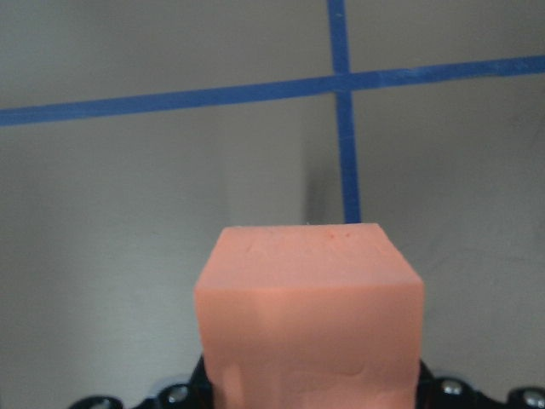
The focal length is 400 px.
I want to know how far the spot at [387, 58] is from the camera. Use millimetres. Tell me briefly.
=> Depth: 226 mm.
depth from camera for the spot at [29, 308]
Use millimetres. Tell me briefly.
=> The camera is 250 mm from the spot at [29, 308].
How far back from the lens is the spot at [119, 62]? Use millimetres. Tell me briefly.
=> Looks like 233 mm.
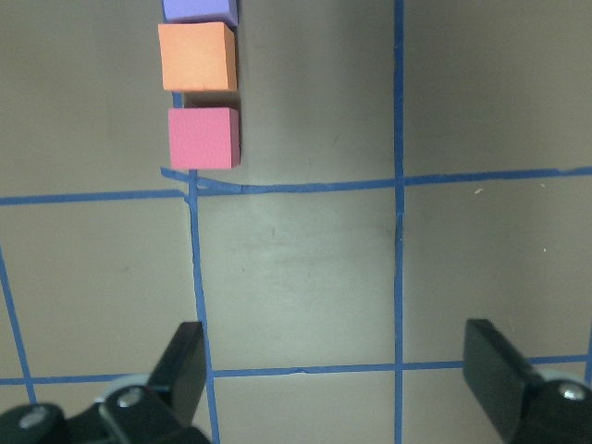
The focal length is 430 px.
I want to know how far the spot at [6, 407] is from the camera. Use millimetres. Tell me briefly.
=> Depth: 565 mm.
depth from camera for the spot at [413, 361]
Use millimetres. Tell me briefly.
=> The camera is 544 mm from the spot at [413, 361].
How far back from the lens is the spot at [513, 157]? Use millimetres. Tell me briefly.
=> Looks like 478 mm.
